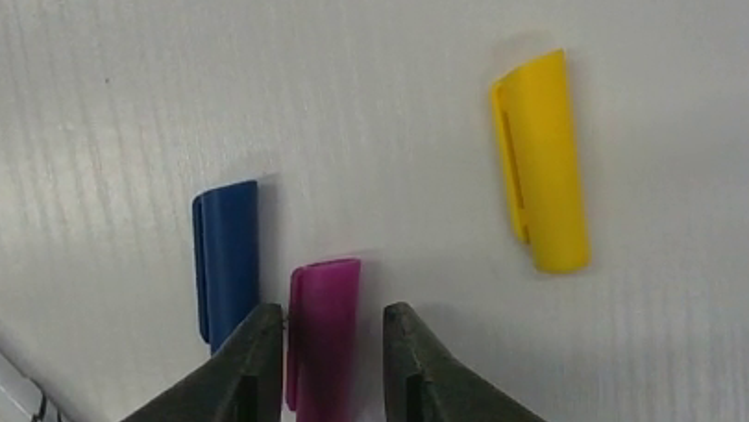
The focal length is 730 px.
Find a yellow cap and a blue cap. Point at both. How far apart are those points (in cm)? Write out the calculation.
Yellow cap: pixel (529, 99), depth ~ 13.5 cm
Blue cap: pixel (224, 210), depth ~ 14.4 cm
Gap across the image ~ 6.1 cm
Depth gap = 14.4 - 13.5 = 0.9 cm
Distance = sqrt(gap across the image**2 + depth gap**2) = sqrt(6.1**2 + 0.9**2) = 6.2 cm
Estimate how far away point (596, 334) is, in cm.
15.0
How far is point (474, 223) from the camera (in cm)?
14.8
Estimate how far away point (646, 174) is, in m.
0.14
